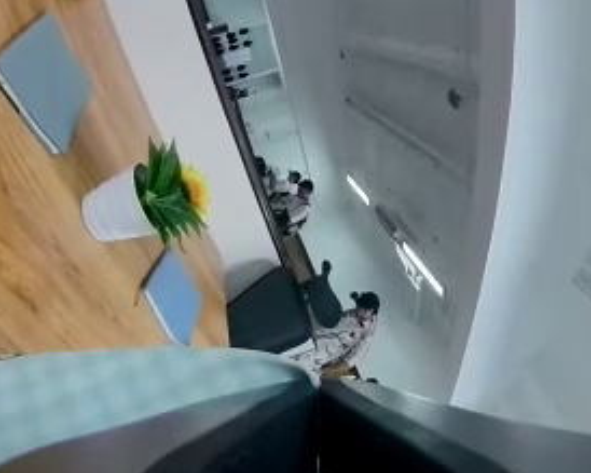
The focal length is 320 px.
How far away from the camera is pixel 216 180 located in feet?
3.436

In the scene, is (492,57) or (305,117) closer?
(492,57)

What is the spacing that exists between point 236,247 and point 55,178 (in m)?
0.854

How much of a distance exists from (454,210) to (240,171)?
3202mm

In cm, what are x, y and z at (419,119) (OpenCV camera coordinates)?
(154.1, -145.4, 373.6)

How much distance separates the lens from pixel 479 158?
1.600 meters

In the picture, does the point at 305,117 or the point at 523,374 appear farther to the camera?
the point at 305,117

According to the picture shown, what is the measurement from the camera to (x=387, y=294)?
527.1cm

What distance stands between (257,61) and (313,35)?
1.256 m

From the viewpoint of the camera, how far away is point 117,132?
62.1cm

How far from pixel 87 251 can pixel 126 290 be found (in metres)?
0.098

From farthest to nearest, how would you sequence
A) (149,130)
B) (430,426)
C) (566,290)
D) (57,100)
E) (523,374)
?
(523,374) → (566,290) → (149,130) → (57,100) → (430,426)

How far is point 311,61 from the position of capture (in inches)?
206.80

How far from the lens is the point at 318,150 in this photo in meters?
5.961

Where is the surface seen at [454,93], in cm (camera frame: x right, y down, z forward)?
(160.1, -144.4, 290.3)

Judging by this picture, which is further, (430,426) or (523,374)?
(523,374)

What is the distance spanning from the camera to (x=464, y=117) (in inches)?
115.50

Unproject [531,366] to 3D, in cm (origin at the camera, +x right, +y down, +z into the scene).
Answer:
(280.2, 160.7, 324.3)

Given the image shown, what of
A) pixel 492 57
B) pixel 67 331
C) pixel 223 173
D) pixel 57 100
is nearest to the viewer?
pixel 67 331

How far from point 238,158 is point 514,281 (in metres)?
2.209

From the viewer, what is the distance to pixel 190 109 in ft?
2.928

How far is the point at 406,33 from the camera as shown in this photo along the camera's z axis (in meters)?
3.337

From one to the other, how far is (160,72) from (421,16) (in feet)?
11.135
